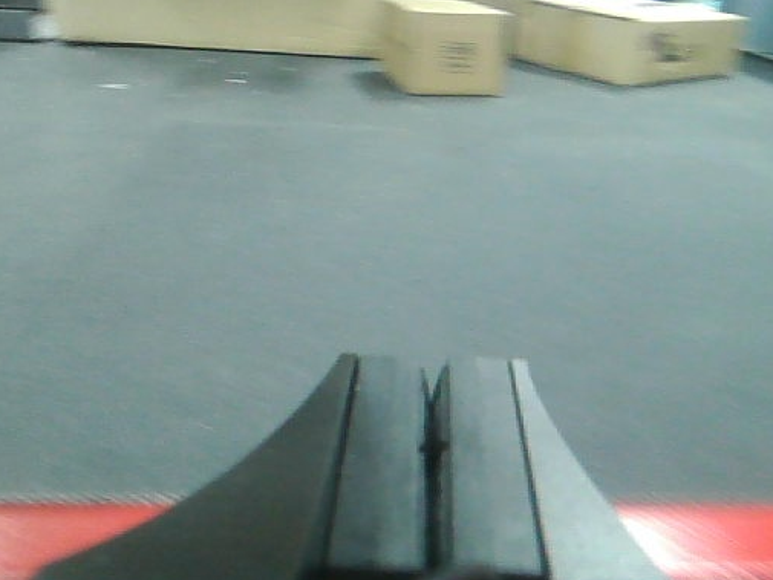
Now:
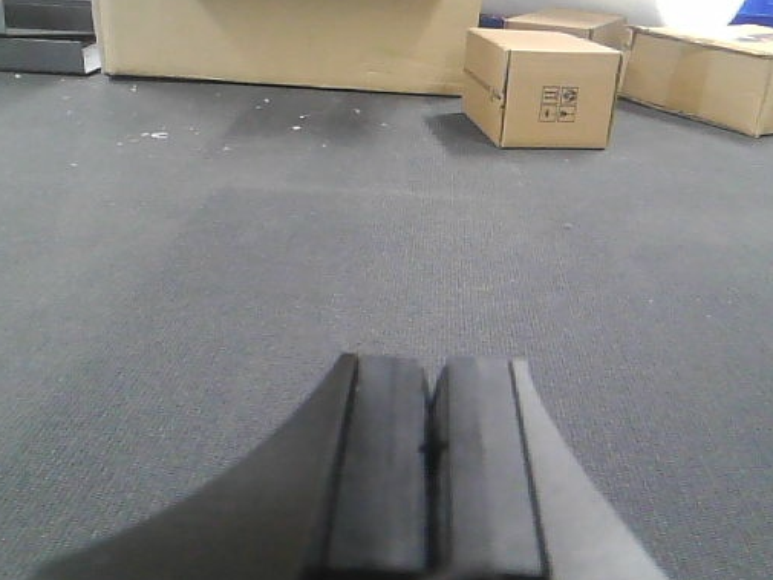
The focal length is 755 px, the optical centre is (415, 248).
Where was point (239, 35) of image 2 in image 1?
[177, 4]
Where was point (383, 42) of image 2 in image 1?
[308, 10]
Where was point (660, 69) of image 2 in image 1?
[549, 33]
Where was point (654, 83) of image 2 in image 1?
[544, 45]
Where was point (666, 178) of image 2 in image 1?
[546, 117]
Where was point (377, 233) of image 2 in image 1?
[308, 155]
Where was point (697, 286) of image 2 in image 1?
[556, 185]
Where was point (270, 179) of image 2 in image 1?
[215, 120]
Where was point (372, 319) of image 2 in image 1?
[307, 207]
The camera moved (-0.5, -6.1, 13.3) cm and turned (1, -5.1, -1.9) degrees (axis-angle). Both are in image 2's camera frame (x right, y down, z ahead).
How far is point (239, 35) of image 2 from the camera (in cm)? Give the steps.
In image 1: (177, 4)
Lens distortion: small
Without the rotation = (177, 4) rotated by (-1, 5.1, 1.9) degrees = (258, 17)
Shift in x = 258 - 239 = 19 px
Pixels from centre = 258 - 415 = -157 px
Depth = (focal length * move right - pixels from centre * move ahead) / shift = (755 * (-0.5) - (-157) * 13.3) / 19 = (-377.5 - (-2088.1)) / 19 = 1710.6 / 19 = 90.0 cm
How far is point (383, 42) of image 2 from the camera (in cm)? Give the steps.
In image 1: (308, 10)
Lens distortion: small
Without the rotation = (308, 10) rotated by (-1, 5.1, 1.9) degrees = (384, 24)
Shift in y = 24 - 42 = -18 px
Pixels from centre = 24 - 248 = -224 px
Depth = (focal length * move down - pixels from centre * move ahead) / shift = (755 * (-6.1) - (-224) * 13.3) / (-18) = (-4605.5 - (-2979.2)) / (-18) = -1626.3 / (-18) = 90.3 cm
